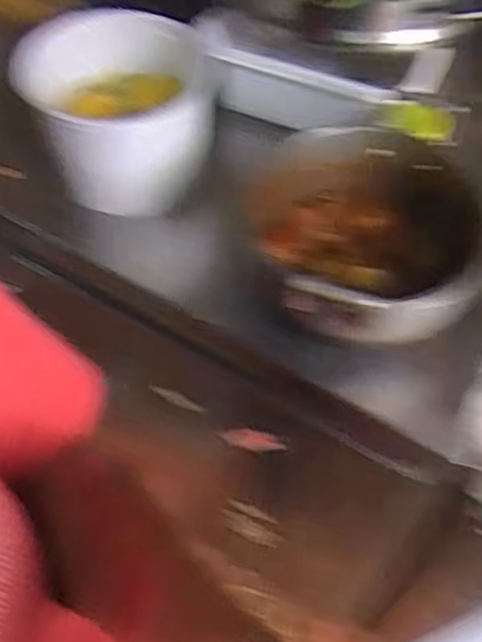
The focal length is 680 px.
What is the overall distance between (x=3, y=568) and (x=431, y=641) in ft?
0.504

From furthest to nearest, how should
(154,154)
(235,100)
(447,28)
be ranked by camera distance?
(235,100)
(447,28)
(154,154)

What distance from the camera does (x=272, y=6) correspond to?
23.94 inches

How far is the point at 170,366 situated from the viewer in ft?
2.367

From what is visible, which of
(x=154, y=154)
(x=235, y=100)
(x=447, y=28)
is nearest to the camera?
(x=154, y=154)

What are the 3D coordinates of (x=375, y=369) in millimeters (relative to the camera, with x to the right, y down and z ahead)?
(114, 40, 570)

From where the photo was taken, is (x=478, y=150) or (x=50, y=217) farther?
(x=478, y=150)

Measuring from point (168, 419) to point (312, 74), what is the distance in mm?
387

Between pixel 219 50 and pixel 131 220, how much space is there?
18.7 centimetres

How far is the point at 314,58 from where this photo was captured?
0.640 m

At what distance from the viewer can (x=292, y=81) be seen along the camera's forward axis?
2.151ft

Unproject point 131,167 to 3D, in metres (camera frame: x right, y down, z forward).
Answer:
(-0.090, -0.127, 0.570)

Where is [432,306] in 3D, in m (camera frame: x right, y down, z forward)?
(0.133, -0.010, 0.469)

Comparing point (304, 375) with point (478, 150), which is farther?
point (478, 150)

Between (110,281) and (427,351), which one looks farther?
(110,281)

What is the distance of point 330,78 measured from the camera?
63.1cm

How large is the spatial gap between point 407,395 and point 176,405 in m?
0.282

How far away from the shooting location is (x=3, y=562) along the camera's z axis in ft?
0.807

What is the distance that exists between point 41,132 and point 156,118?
286 millimetres

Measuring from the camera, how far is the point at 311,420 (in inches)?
23.76

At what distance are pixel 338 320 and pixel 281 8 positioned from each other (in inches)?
11.83

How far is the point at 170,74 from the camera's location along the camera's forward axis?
65.8cm

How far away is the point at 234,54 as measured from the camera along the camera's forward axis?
0.662 metres
